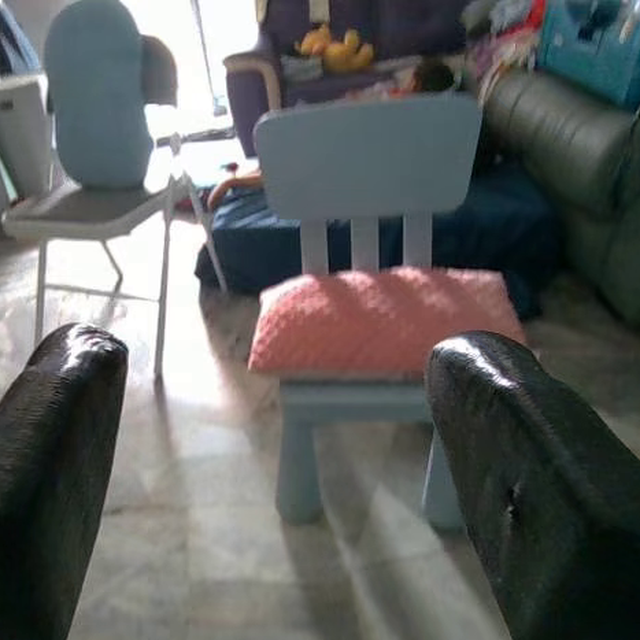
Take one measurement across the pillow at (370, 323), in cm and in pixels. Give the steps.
Actual span ≈ 39.7 cm
Edge pixels: (258, 323), (518, 323)
Span in pixels = 518 - 258 = 260 px
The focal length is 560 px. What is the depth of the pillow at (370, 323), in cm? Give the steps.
Depth = focal length × actual span / span in pixels = 560 × 39.7 / 260 = 85.5 cm
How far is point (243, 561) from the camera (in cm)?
93.3
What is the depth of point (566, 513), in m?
0.060
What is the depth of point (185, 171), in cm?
137.9
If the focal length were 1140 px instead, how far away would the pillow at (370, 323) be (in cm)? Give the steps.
Depth = focal length × actual span / span in pixels = 1140 × 39.7 / 260 = 174.1 cm
